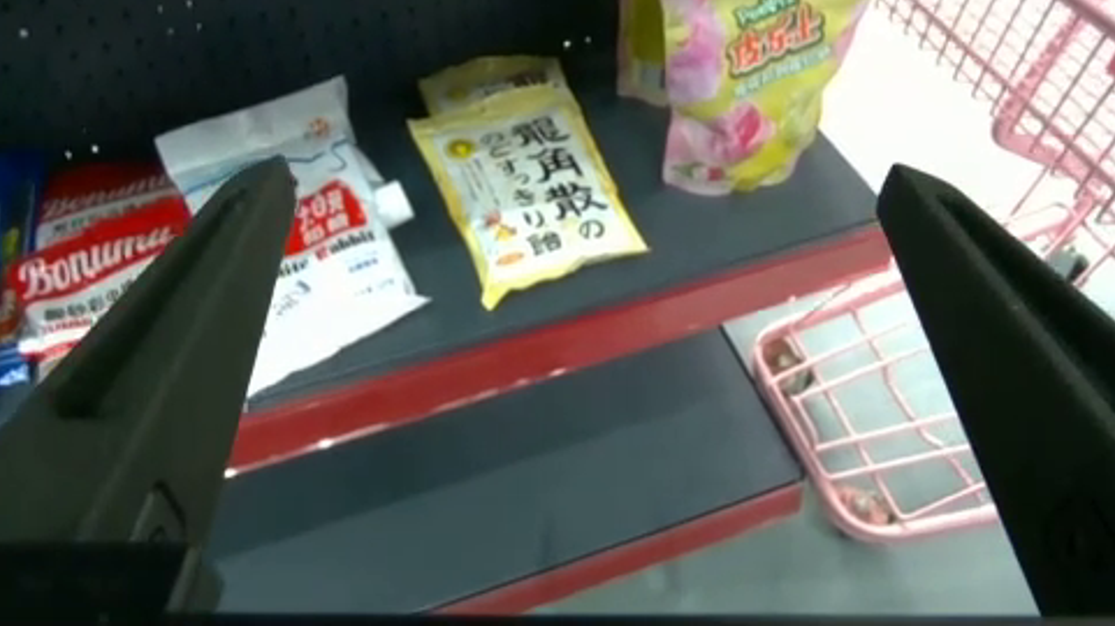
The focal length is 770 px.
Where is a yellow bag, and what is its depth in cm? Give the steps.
Pixel: (506, 149)
Edge pixels: (452, 218), (599, 156)
Size in pixels = sqrt((599 - 452)**2 + (218 - 156)**2) = 160 px
Real size ~ 13.0 cm
Depth = focal length * real size / size in pixels = 770 * 13.0 / 160 = 62.6 cm
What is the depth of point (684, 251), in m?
0.589
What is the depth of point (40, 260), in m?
0.527
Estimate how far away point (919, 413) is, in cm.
105.2
